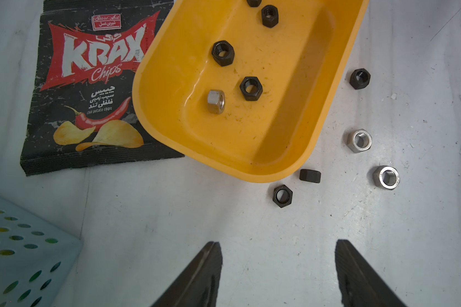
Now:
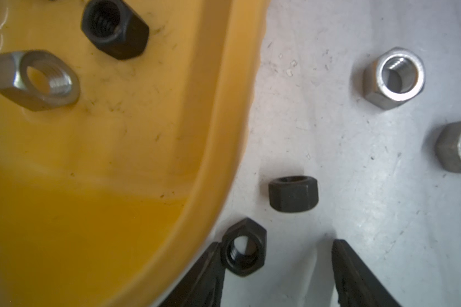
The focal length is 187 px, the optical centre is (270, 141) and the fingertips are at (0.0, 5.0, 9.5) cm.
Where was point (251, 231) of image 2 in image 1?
[288, 188]
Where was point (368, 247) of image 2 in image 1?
[336, 211]
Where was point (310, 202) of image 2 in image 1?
[317, 180]
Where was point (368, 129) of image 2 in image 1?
[346, 159]
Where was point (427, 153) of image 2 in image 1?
[369, 176]
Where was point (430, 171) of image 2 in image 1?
[369, 184]
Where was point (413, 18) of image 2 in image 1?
[373, 118]
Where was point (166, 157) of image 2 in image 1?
[256, 147]
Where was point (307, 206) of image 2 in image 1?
[315, 181]
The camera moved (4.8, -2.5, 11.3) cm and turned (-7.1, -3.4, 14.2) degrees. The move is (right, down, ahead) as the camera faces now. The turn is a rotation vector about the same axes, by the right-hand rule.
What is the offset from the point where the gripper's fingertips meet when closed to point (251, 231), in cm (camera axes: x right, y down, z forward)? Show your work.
In image 1: (288, 188)
Lens distortion: small
Corrected for the turn = (288, 188) rotated by (7.1, 3.4, -14.2) degrees = (307, 157)
Shift in y = 157 - 231 = -74 px
Pixels from centre = 157 - 141 = 16 px
Depth = (focal length · move down - pixels from centre · move ahead) / shift = (187 · (-2.5) - 16 · 11.3) / (-74) = (-467.5 - 180.8) / (-74) = -648.3 / (-74) = 8.8 cm
Right of the camera ≈ -0.9 cm
Down from the camera ≈ 3.9 cm
From the fingertips = (right, down, depth) - fingertips = (-0.9, 3.9, 8.8) - (0.0, 5.0, 9.5) = (-0.9, -1.1, -0.7) cm
Between the fingers? maybe
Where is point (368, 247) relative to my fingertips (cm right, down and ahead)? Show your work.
In image 1: (336, 211)
Lens distortion: small
Corrected for the turn = (336, 211) rotated by (7.1, 3.4, -14.2) degrees = (359, 168)
Shift in y = 168 - 247 = -79 px
Pixels from centre = 168 - 141 = 27 px
Depth = (focal length · move down - pixels from centre · move ahead) / shift = (187 · (-2.5) - 27 · 11.3) / (-79) = (-467.5 - 305.1) / (-79) = -772.6 / (-79) = 9.8 cm
Right of the camera ≈ 5.1 cm
Down from the camera ≈ 5.2 cm
From the fingertips = (right, down, depth) - fingertips = (5.1, 5.2, 9.8) - (0.0, 5.0, 9.5) = (5.1, 0.2, 0.3) cm
Between the fingers? no
